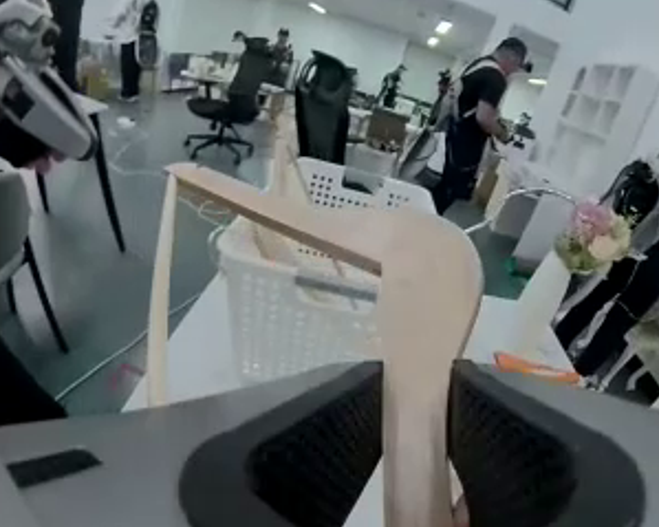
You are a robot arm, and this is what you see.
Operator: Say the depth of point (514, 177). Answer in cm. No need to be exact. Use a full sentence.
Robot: Point (514, 177) appears at a camera distance of 237 centimetres.
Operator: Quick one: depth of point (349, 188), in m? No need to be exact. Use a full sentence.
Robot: The depth of point (349, 188) is 0.64 metres.
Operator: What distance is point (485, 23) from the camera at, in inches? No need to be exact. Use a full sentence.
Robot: The camera sees point (485, 23) at a depth of 136 inches.
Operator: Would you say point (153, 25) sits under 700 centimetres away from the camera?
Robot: Yes.
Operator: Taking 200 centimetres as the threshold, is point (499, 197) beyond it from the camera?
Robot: Yes.
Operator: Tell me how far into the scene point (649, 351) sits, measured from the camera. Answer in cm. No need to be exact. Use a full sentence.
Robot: From the lens, point (649, 351) is about 128 centimetres away.
